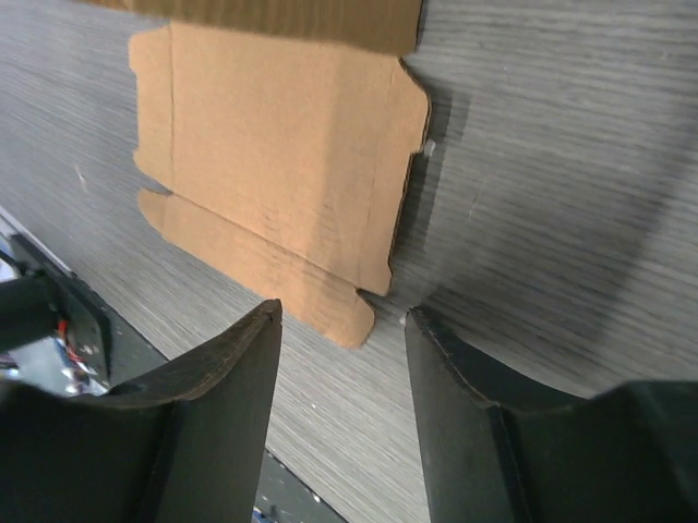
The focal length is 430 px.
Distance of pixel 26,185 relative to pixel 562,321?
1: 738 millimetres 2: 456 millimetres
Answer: 2
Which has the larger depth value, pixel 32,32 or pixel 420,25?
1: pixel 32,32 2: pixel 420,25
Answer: 1
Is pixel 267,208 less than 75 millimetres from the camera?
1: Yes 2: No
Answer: 2
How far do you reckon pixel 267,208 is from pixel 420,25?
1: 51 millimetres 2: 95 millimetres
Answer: 2
